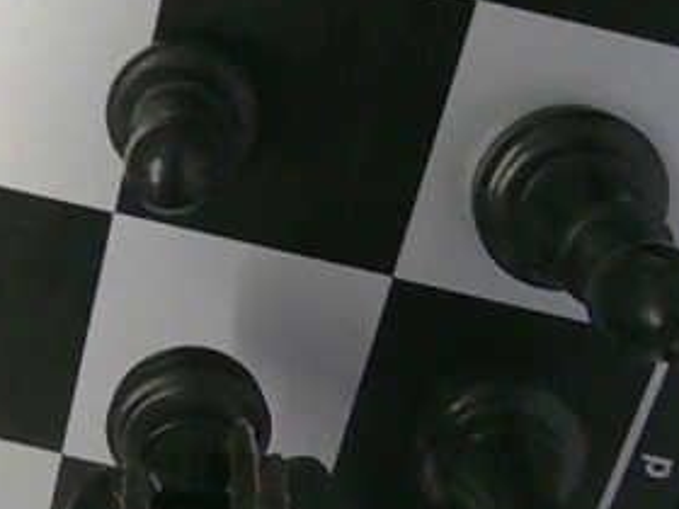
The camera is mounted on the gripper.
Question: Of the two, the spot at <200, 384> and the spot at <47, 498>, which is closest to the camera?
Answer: the spot at <200, 384>

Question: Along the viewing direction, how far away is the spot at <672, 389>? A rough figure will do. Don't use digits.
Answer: five inches

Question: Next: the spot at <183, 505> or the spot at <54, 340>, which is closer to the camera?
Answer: the spot at <183, 505>

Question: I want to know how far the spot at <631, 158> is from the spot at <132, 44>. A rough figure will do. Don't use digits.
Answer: two inches

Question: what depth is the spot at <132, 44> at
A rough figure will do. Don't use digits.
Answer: four inches

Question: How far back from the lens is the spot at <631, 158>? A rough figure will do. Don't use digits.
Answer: four inches

